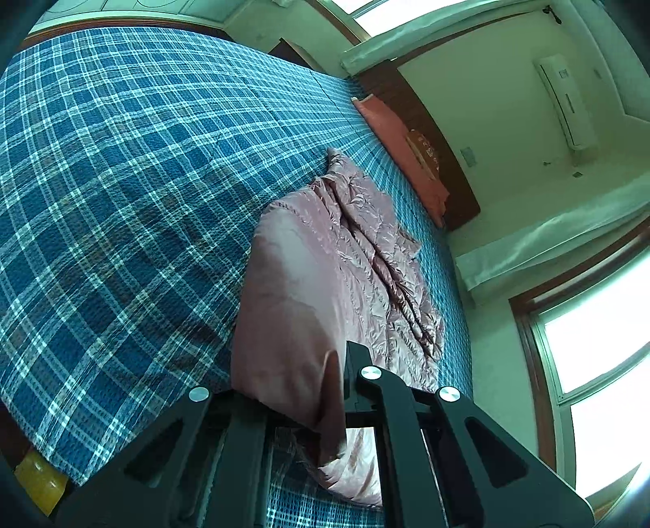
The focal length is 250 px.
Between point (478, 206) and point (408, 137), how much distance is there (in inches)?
37.46

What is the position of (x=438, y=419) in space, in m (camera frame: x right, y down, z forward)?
(0.035, 0.048, 0.060)

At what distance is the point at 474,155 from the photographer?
1643mm

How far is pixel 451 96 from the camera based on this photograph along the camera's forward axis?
1.43m

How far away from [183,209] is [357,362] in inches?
7.87

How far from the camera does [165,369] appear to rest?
14.1cm

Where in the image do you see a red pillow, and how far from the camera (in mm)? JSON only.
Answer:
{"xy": [398, 146], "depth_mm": 1357}

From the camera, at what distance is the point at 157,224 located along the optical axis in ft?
0.58

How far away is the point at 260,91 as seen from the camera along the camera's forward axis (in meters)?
0.41

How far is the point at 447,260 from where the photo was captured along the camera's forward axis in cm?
140.2

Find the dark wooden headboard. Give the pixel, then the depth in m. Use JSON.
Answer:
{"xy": [447, 163], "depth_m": 1.679}

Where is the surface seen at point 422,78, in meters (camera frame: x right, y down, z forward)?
(0.743, -1.401, 1.409)

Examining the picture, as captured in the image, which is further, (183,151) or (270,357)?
(183,151)

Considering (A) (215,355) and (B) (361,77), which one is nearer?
(A) (215,355)

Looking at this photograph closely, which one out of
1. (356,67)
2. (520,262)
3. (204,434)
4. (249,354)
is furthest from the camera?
(356,67)

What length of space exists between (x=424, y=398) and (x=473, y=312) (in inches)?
53.66

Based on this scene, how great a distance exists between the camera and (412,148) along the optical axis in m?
1.39

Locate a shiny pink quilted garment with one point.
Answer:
(349, 244)

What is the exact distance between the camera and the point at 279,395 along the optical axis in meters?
0.07
